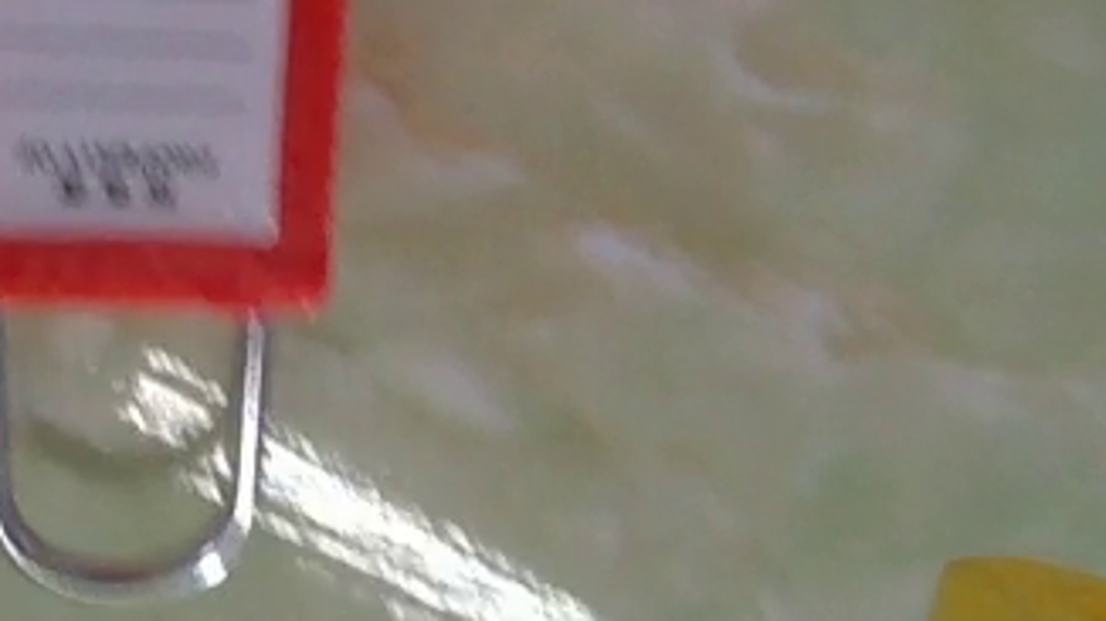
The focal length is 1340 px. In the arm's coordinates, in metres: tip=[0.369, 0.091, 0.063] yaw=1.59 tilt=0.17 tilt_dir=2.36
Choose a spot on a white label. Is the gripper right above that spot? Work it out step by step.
White label: at (113, 35)
Spot straight below the gripper: (345, 223)
Error right in the picture ≈ -0.020 m
Error up in the picture ≈ 0.028 m
Picture right, in the arm's axes = (cos(yaw), sin(yaw)) = (cos(1.59), sin(1.59)) = (-0.019, 1.000)
Picture up, in the arm's axes = (-sin(yaw), cos(yaw)) = (-1.000, -0.019)
Move = error right × picture right + error up × picture up = -0.020 × (-0.019, 1.000) + 0.028 × (-1.000, -0.019) = (-0.028, -0.021) m
Target = tip + move = (0.369, 0.091) + (-0.028, -0.021) = (0.341, 0.070) m
Length of the move = √((-0.028)² + (-0.021)²) = 0.035 m
Lined up (within 0.02 m)? 0.035 ≥ 0.02, so no
